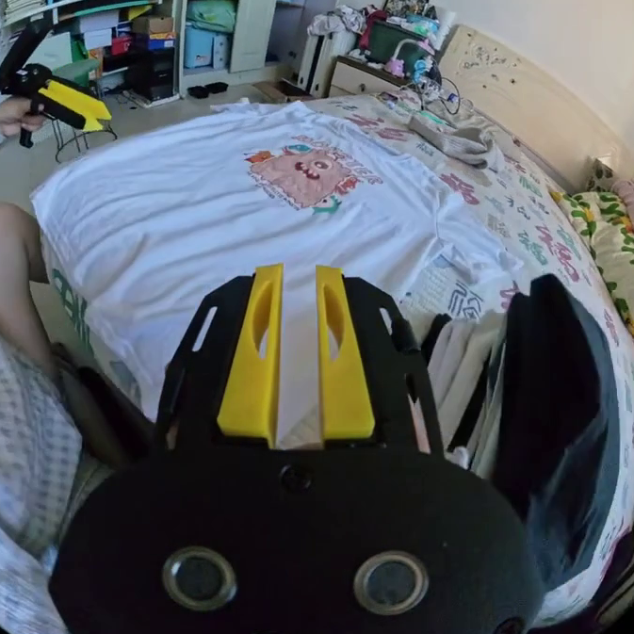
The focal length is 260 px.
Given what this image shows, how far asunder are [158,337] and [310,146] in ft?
1.812

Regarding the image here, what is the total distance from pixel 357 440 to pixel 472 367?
28.0 cm

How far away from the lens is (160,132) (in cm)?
41.8

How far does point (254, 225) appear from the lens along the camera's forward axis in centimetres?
39.7

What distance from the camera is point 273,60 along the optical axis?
6.926 ft

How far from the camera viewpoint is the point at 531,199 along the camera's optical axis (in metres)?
0.892

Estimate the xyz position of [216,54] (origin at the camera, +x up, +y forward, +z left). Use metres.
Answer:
(2.473, 1.581, 0.954)

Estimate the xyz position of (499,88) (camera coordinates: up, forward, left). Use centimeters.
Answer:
(173.9, 129.7, -154.1)

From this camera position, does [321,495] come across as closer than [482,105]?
Yes

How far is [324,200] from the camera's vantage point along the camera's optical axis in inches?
18.37

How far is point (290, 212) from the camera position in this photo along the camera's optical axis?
43.1 centimetres

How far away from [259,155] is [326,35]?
2.106 meters

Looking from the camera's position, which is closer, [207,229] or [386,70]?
[207,229]

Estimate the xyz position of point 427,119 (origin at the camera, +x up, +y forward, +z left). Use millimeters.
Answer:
(1012, 1072, -609)

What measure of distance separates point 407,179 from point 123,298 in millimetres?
658

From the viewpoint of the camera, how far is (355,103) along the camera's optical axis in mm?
906

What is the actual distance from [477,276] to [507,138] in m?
1.568

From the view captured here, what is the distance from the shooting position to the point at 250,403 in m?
0.067

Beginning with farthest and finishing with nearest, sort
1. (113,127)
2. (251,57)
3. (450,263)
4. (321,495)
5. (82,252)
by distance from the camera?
(251,57) > (113,127) > (450,263) > (82,252) > (321,495)

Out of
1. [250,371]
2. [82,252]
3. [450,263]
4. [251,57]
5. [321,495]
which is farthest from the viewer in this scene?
[251,57]

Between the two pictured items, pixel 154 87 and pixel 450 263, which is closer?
pixel 450 263

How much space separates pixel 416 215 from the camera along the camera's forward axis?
1.713 feet

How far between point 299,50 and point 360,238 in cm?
316.7
